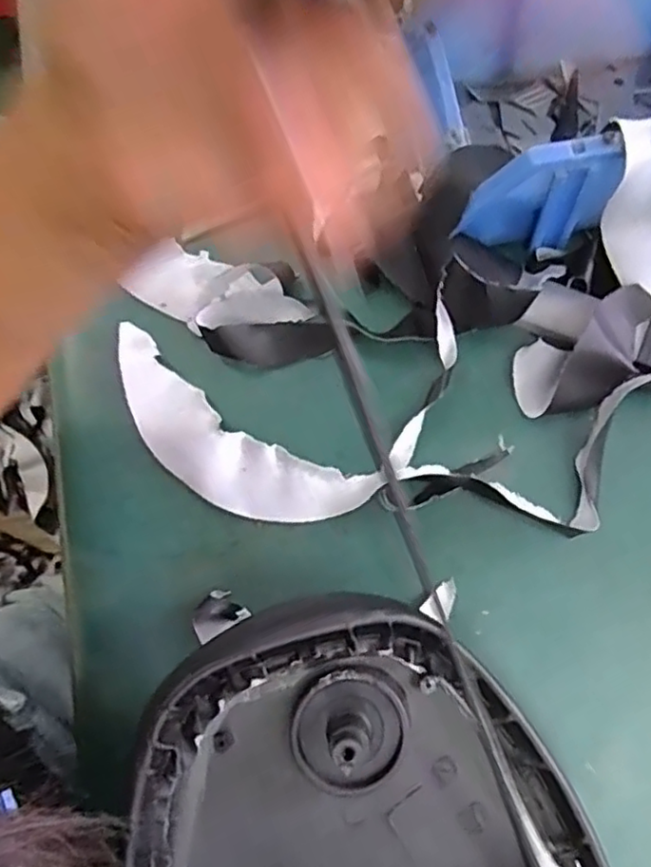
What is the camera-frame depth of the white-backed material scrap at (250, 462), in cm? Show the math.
Edge pixels: (117, 341), (373, 498)
Actual size across the line of sight ≈ 14.2 cm
Size in pixels = √((373 − 117)² + (498 − 341)²) = 300 px
Focal length ≈ 660 px
Distance = focal length × actual size ÷ size in pixels = 660 × 14.2 ÷ 300 = 31.2 cm
